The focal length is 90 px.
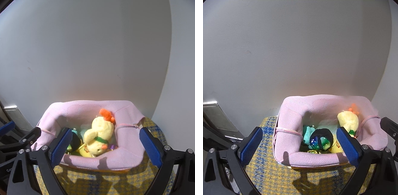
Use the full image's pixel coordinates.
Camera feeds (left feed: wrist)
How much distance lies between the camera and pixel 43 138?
210 mm

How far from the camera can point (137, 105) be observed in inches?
15.60

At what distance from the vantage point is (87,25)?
21.9cm

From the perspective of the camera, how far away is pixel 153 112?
1.366 feet

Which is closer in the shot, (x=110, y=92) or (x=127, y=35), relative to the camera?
(x=127, y=35)

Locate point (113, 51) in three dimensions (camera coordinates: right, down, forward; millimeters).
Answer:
(49, -147, 268)

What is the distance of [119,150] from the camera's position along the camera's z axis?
0.537ft

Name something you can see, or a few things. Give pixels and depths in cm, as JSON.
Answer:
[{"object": "green collar", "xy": [101, 140], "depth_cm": 22.5}]

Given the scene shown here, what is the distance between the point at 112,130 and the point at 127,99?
0.188 meters

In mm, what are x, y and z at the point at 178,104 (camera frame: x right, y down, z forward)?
(270, 20, 221)

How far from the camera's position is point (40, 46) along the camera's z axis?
0.845ft

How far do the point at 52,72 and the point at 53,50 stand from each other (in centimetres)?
8.6

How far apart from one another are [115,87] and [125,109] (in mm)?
122

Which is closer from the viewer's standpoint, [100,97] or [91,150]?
[91,150]

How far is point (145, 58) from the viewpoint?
0.266 m

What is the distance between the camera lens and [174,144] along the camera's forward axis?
0.212m

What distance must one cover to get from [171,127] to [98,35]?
41.3cm
